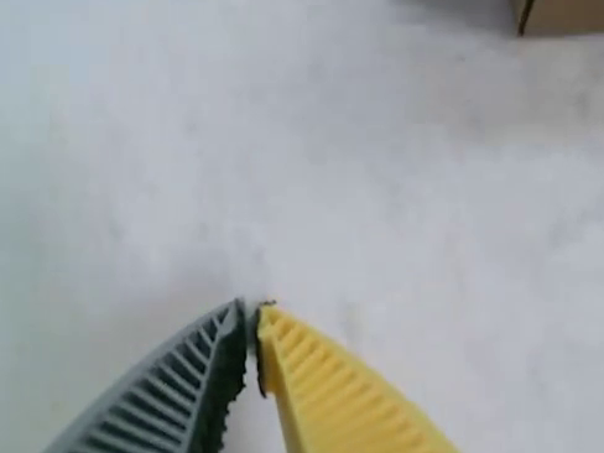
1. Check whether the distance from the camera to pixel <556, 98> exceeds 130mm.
Yes
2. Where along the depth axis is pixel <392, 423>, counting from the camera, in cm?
It's roughly 9.3cm from the lens.
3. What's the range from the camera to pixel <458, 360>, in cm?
Looks like 14.7cm.
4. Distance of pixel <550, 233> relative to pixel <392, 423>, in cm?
Best guess: 8.4cm.
